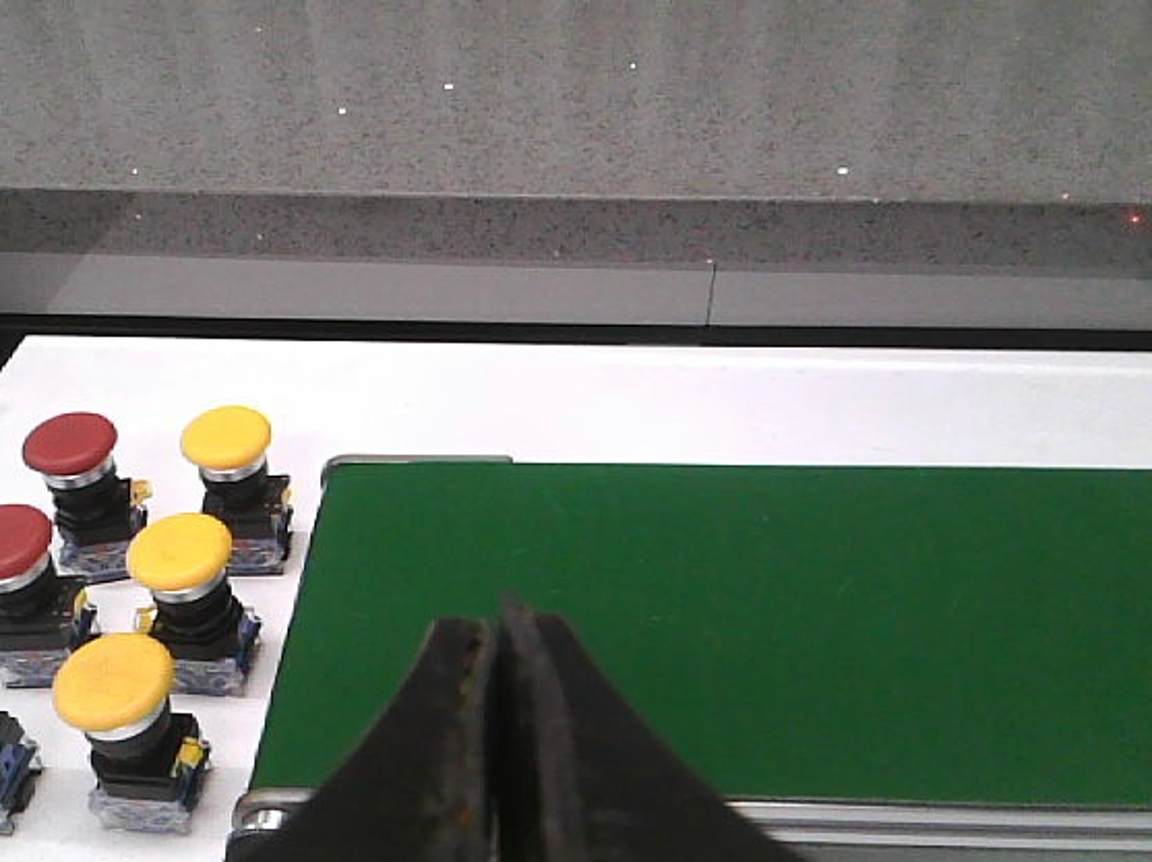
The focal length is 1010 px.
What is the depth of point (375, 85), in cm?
66.8
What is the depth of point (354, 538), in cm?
39.1
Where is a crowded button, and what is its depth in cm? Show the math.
Pixel: (178, 555)
Opposite edges: (129, 555), (230, 555)
Span in the image = 230 - 129 = 101 px
Actual span ~ 3.7 cm
Depth = focal length * actual span / span in the image = 1010 * 3.7 / 101 = 37.0 cm
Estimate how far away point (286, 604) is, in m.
0.457
